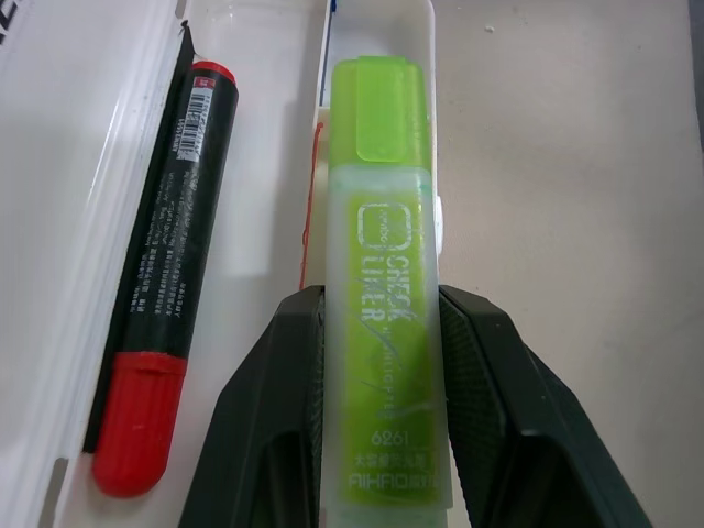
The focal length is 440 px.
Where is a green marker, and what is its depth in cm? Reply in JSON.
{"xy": [385, 451], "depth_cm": 7.9}
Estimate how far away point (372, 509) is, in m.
0.08
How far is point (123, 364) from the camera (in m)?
0.11
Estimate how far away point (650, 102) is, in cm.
15.6
